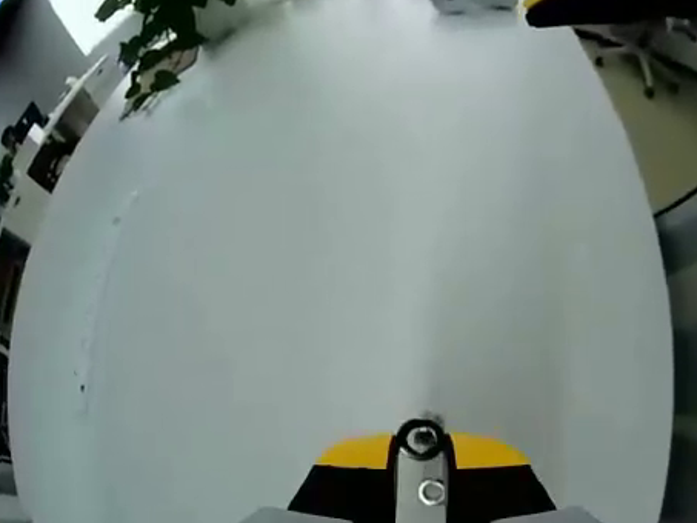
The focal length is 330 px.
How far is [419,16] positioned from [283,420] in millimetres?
519

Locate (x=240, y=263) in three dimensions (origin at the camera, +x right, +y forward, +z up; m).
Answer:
(-0.092, 0.268, -0.001)

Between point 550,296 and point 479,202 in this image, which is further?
point 479,202

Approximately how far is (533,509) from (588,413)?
152mm

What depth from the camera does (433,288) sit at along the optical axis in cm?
21.2

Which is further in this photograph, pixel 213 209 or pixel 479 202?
pixel 213 209

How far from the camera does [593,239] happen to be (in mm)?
189

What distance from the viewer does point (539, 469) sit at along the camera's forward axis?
0.14m

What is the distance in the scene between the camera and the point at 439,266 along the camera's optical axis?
0.22 meters

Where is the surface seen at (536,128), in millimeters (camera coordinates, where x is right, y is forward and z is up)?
(160, 240, 125)

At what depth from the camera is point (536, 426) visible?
0.513 feet

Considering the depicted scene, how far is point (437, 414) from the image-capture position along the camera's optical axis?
179 mm

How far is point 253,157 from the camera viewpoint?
1.047 feet

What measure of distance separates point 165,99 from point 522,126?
597mm

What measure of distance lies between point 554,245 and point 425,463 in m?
0.17

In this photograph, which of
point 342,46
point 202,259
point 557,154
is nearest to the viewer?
point 557,154

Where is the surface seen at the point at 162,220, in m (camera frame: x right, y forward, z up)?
(-0.217, 0.330, 0.050)

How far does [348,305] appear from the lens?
22.4 centimetres

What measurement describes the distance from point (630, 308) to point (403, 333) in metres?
0.16

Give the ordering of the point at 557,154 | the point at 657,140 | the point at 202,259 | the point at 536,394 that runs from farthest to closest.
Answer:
the point at 657,140 → the point at 202,259 → the point at 557,154 → the point at 536,394

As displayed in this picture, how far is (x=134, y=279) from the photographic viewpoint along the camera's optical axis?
12.27 inches

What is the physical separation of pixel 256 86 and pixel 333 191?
9.63 inches

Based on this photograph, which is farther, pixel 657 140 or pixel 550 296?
pixel 657 140
